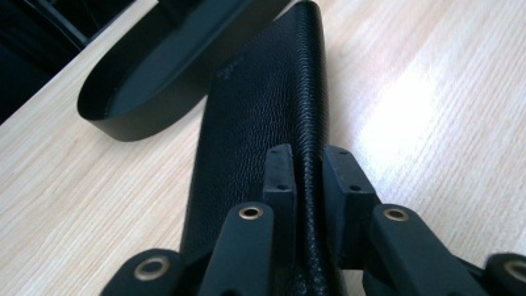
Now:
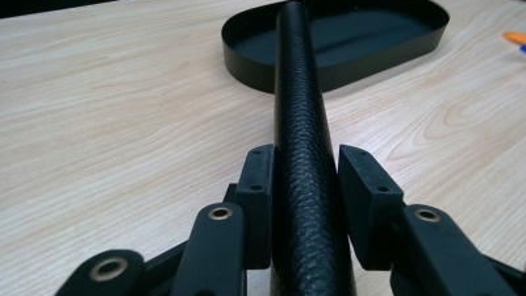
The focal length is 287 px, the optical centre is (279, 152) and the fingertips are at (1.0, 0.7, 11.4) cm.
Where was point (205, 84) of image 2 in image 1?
[88, 160]
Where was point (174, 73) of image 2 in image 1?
[64, 160]
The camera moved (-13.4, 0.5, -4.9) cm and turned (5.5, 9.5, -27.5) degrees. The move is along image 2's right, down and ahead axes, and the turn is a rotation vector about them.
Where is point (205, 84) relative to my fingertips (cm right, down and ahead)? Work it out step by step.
In image 1: (88, 160)
Lens distortion: small
Corrected for the turn = (88, 160) rotated by (-5.5, -9.5, 27.5) degrees = (28, 77)
Disparity in x = 28 − 205 = -177 px
Pixels from centre = 28 − 279 = -251 px
Depth = (focal length × move right − pixels from centre × move ahead) / disparity = (287 × (-13.4) − (-251) × (-4.9)) / (-177) = (-3845.8 − 1229.9) / (-177) = -5075.7 / (-177) = 28.7 cm
Right of the camera = (x − centre x) × depth / focal length = (205 − 279) × 28.7 / 287 = -7.4 cm
Down from the camera = (y − centre y) × depth / focal length = (84 − 152) × 28.7 / 287 = -6.8 cm
Offset = (right, down, depth) − fingertips = (-7.4, -6.8, 28.7) − (1.0, 0.7, 11.4) = (-8.4, -7.5, 17.3) cm
If I closed now, would that point be between the fingertips? no
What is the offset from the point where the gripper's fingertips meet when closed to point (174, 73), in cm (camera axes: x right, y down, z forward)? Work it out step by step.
In image 1: (64, 160)
Lens distortion: small
Corrected for the turn = (64, 160) rotated by (-5.5, -9.5, 27.5) degrees = (1, 63)
Disparity in x = 1 − 174 = -173 px
Pixels from centre = 1 − 279 = -278 px
Depth = (focal length × move right − pixels from centre × move ahead) / disparity = (287 × (-13.4) − (-278) × (-4.9)) / (-173) = (-3845.8 − 1362.2) / (-173) = -5208 / (-173) = 30.1 cm
Right of the camera = (x − centre x) × depth / focal length = (174 − 279) × 30.1 / 287 = -11.0 cm
Down from the camera = (y − centre y) × depth / focal length = (73 − 152) × 30.1 / 287 = -8.3 cm
Offset = (right, down, depth) − fingertips = (-11.0, -8.3, 30.1) − (1.0, 0.7, 11.4) = (-12.0, -9.0, 18.7) cm
If I closed now, would that point be between the fingertips? no
